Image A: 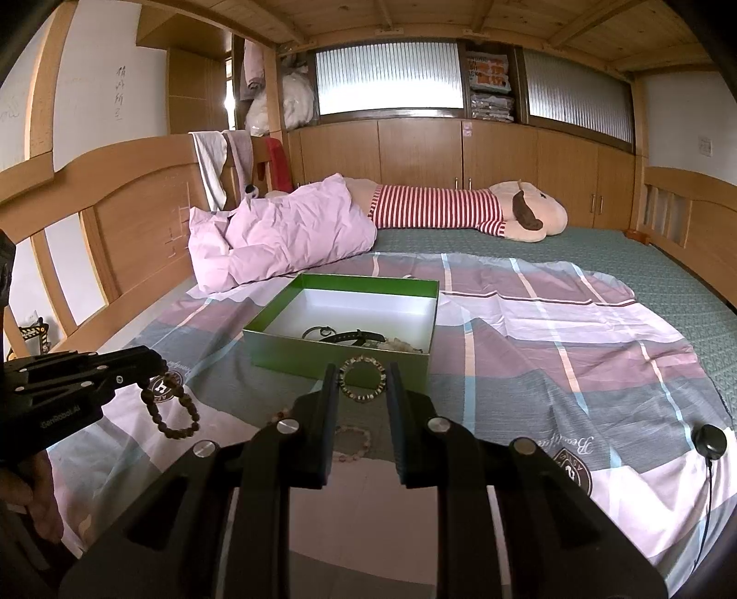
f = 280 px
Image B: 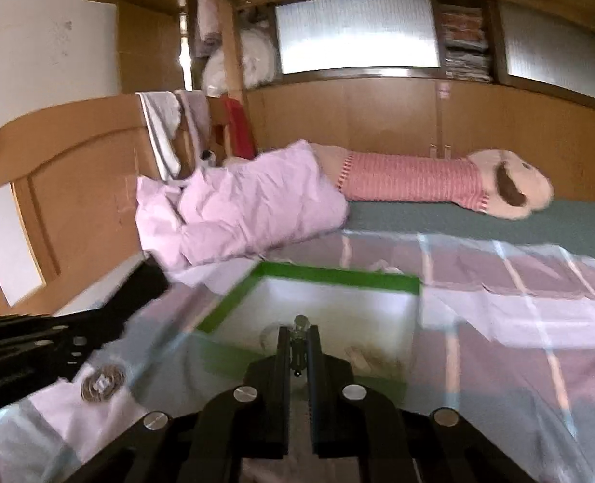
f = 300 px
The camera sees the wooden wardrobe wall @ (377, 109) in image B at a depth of 113.0 centimetres.
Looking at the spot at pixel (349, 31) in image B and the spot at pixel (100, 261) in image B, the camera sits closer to the spot at pixel (100, 261) in image B.
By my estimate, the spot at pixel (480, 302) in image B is 44.2 centimetres from the camera.
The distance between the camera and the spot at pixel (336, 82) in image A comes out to 110.8 centimetres.
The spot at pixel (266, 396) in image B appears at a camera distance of 7.6 centimetres.
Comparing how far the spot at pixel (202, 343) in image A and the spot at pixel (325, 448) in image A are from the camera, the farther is the spot at pixel (202, 343) in image A.
